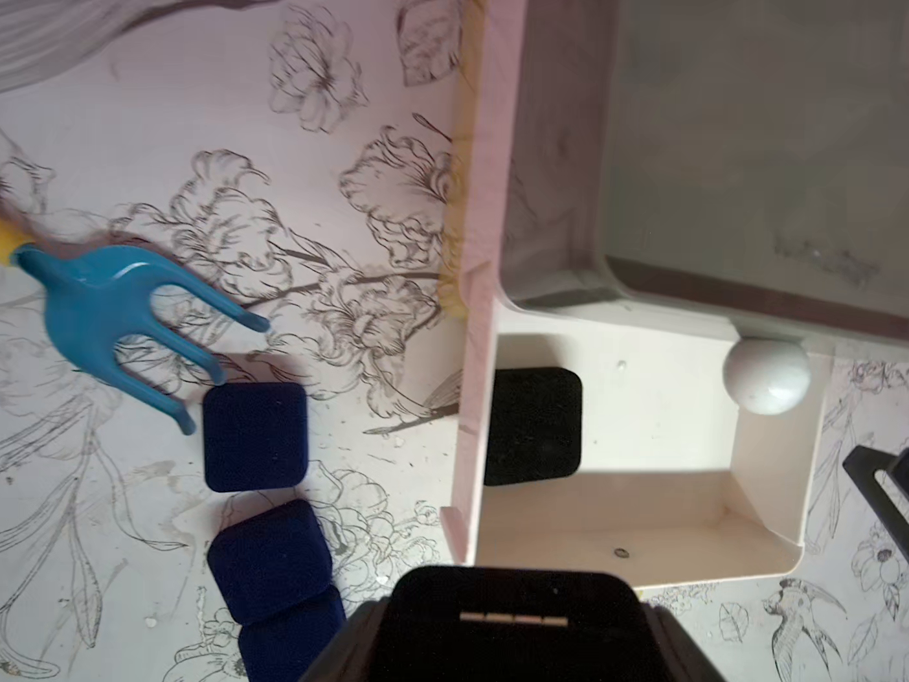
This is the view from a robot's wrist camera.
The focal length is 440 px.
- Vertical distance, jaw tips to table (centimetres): 22
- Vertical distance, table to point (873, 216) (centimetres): 22
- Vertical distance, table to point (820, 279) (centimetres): 21
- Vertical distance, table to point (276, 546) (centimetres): 2
